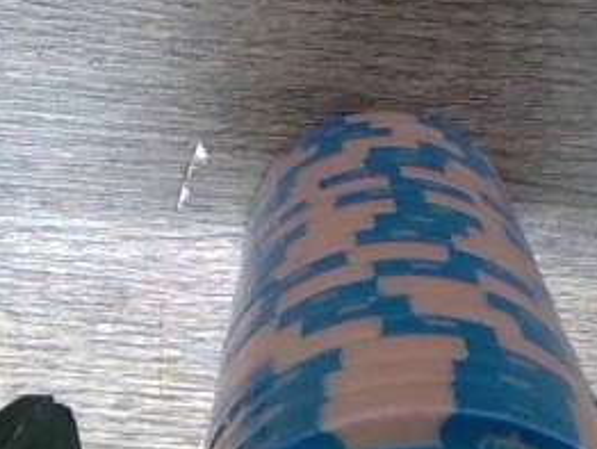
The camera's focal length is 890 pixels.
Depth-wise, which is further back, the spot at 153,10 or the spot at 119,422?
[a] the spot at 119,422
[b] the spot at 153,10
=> a
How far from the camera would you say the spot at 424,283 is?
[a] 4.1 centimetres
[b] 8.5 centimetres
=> b
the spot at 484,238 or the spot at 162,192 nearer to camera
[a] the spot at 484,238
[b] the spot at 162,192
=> a
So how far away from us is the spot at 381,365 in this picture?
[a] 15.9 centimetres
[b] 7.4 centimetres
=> b
